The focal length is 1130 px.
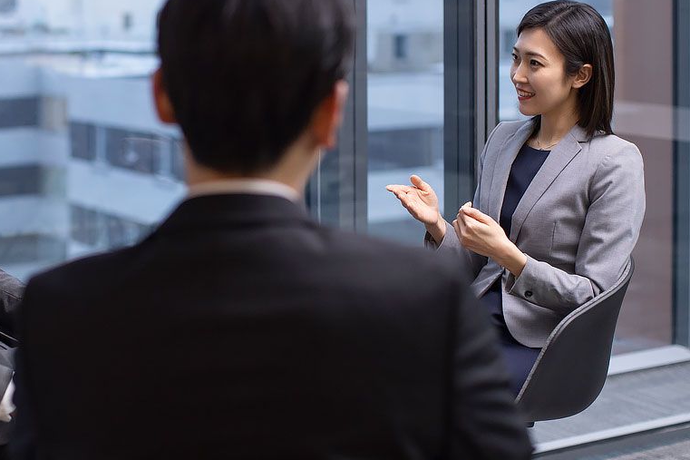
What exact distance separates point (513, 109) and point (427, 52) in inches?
14.1

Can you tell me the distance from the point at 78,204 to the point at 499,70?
4.61 ft

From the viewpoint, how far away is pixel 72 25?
346 centimetres

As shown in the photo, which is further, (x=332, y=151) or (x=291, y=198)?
(x=332, y=151)

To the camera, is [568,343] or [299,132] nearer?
[299,132]

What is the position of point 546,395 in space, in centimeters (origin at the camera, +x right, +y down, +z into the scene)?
(45, 37, 254)

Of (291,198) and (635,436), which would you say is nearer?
(291,198)

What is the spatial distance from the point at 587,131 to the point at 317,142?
168cm

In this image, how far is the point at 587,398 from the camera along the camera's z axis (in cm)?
262

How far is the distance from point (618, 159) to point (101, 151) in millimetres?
1693

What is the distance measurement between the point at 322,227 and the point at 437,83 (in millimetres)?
2570

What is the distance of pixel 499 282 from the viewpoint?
2.75 meters

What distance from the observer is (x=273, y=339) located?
1035mm

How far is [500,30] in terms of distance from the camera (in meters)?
3.67

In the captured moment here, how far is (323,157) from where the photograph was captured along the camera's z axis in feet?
11.4

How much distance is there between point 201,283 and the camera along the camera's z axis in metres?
1.05

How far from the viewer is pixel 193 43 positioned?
41.5 inches

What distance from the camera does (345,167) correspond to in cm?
351

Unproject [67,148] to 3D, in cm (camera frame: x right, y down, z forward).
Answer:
(-87, -26, 352)

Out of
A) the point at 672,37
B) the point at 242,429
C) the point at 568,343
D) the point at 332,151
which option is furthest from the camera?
the point at 672,37

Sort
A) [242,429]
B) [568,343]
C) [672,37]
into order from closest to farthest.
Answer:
1. [242,429]
2. [568,343]
3. [672,37]

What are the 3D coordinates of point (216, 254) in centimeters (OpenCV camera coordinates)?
(-12, 2, 106)

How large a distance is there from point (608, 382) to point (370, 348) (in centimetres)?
330
